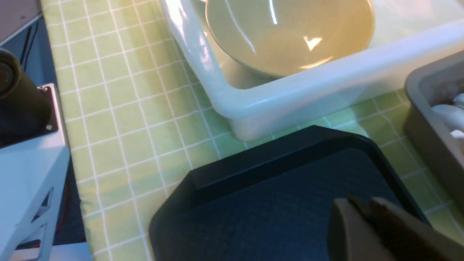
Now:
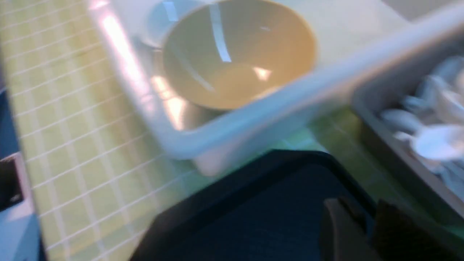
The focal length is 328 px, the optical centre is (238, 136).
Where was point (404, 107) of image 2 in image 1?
[456, 104]
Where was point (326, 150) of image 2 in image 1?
[368, 135]
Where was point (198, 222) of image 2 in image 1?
[229, 185]
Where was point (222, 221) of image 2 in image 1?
[252, 188]
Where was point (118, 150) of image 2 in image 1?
[154, 99]
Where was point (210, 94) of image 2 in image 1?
[254, 57]
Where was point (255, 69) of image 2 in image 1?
[304, 37]
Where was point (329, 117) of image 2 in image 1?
[374, 101]
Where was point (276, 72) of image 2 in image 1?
[326, 44]
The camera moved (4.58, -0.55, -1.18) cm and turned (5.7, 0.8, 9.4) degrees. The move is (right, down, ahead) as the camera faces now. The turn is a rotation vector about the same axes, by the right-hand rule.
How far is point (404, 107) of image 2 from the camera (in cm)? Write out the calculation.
Same point in image 1: (456, 104)
Lens distortion: small
With the camera's turn undone = (456, 104) rotated by (-5.7, -0.8, -9.4) degrees = (442, 103)
Parallax in x = 442 − 404 = 38 px
Pixels from centre = 442 − 238 = 204 px
Depth = (focal length × move right − pixels from centre × move ahead) ÷ parallax = (328 × 4.58 − 204 × (-1.18)) ÷ 38 = (1502.24 − (-240.72)) ÷ 38 = 1742.96 ÷ 38 = 45.9 cm
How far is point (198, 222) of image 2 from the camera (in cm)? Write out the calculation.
Same point in image 1: (229, 185)
Lens distortion: small
With the camera's turn undone = (229, 185) rotated by (-5.7, -0.8, -9.4) degrees = (235, 220)
Parallax in x = 235 − 198 = 37 px
Pixels from centre = 235 − 238 = -3 px
Depth = (focal length × move right − pixels from centre × move ahead) ÷ parallax = (328 × 4.58 − (-3) × (-1.18)) ÷ 37 = (1502.24 − 3.54) ÷ 37 = 1498.7 ÷ 37 = 40.5 cm
